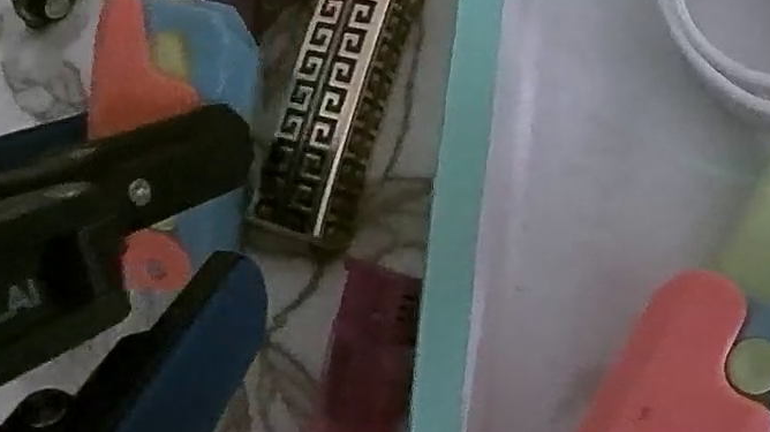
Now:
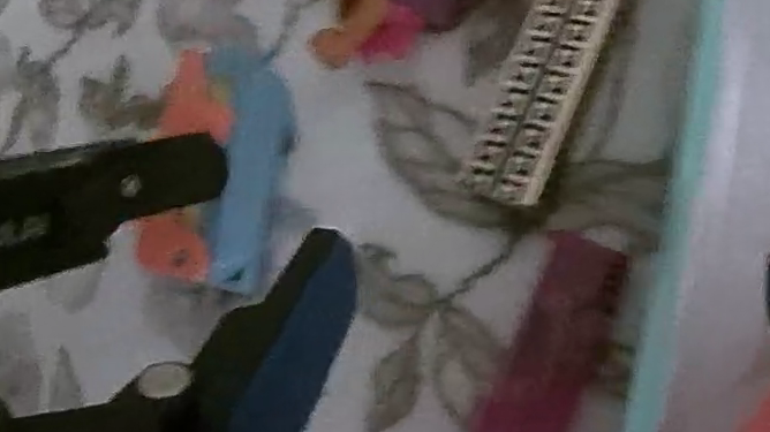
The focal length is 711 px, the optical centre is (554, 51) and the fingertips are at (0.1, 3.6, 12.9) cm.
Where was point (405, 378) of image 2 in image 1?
[237, 421]
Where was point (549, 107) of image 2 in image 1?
[329, 128]
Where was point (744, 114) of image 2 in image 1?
[538, 113]
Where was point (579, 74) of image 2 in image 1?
[355, 88]
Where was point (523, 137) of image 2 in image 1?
[305, 163]
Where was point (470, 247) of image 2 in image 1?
[279, 281]
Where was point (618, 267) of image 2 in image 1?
[412, 295]
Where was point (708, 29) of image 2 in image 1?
[463, 26]
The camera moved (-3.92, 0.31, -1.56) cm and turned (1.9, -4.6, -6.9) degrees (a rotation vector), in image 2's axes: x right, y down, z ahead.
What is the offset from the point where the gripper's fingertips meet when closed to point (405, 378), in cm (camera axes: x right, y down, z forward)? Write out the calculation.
In image 1: (237, 421)
Lens distortion: too large to triangulate
Depth by eye ~ 16.4 cm
Right of the camera ~ -3.8 cm
Down from the camera ~ 8.3 cm
Offset = (right, down, depth) - fingertips = (-3.8, 8.3, 16.4) - (0.1, 3.6, 12.9) = (-3.9, 4.7, 3.5) cm
If I closed now, would that point be between the fingertips? no
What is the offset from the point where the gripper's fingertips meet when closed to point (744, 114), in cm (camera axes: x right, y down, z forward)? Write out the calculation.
In image 1: (538, 113)
Lens distortion: small
Without the rotation = (538, 113) rotated by (-1.9, 4.6, 6.9) degrees = (586, 138)
Disparity in x = 586 - 744 = -158 px
Pixels from centre = 586 - 554 = 32 px
Depth = (focal length * move right - pixels from centre * move ahead) / disparity = (711 * (-3.92) - 32 * (-1.56)) / (-158) = (-2787.12 - (-49.92)) / (-158) = -2737.2 / (-158) = 17.3 cm
Right of the camera = (x - centre x) * depth / focal length = (744 - 554) * 17.3 / 711 = 4.6 cm
Down from the camera = (y - centre y) * depth / focal length = (114 - 51) * 17.3 / 711 = 1.5 cm
Offset = (right, down, depth) - fingertips = (4.6, 1.5, 17.3) - (0.1, 3.6, 12.9) = (4.5, -2.1, 4.4) cm
If I closed now, would that point be between the fingertips? no
